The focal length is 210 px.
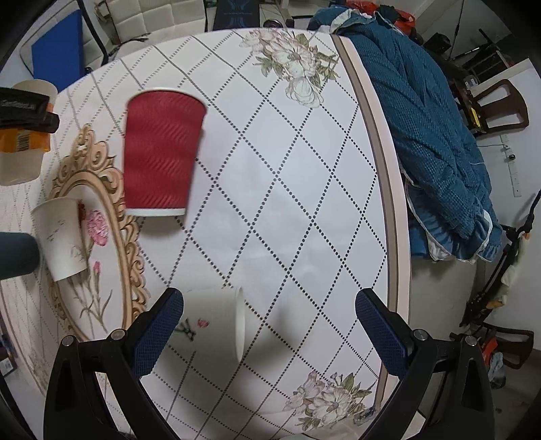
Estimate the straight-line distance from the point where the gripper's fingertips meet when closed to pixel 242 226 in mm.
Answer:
107

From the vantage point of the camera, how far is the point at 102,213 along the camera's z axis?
0.199 m

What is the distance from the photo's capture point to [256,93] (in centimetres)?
22.6

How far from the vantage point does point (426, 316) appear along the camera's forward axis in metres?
1.111

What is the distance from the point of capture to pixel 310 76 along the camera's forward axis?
0.773 feet

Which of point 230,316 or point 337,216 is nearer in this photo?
point 230,316

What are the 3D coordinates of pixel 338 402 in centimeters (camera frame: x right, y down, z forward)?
(11.4, 27.8, 23.8)

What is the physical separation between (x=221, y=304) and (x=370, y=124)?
0.296 metres

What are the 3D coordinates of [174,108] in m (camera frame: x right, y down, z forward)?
(-0.080, -0.104, 0.143)

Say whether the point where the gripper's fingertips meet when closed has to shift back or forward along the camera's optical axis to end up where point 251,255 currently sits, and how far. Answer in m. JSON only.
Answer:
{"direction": "forward", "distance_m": 0.095}

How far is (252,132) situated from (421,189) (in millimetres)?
855

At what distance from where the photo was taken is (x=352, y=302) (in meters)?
0.240

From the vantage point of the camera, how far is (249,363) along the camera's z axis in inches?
8.75

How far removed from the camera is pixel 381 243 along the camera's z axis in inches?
9.70

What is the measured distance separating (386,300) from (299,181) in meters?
0.203

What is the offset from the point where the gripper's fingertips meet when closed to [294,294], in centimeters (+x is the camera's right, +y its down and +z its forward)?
(2.8, 3.7, 10.1)

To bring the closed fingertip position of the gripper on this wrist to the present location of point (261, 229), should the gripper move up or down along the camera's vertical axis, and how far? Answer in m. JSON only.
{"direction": "up", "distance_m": 0.037}

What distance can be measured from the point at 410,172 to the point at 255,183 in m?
0.841

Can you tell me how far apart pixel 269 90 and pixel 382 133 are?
171 mm

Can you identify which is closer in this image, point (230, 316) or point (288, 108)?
point (230, 316)

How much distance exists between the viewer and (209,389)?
214 mm

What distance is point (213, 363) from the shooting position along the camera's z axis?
21.6 cm

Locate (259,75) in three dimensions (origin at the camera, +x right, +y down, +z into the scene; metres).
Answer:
(-0.012, -0.210, 0.227)

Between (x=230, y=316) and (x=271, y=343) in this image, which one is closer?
(x=230, y=316)

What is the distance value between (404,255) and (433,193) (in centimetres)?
64.7
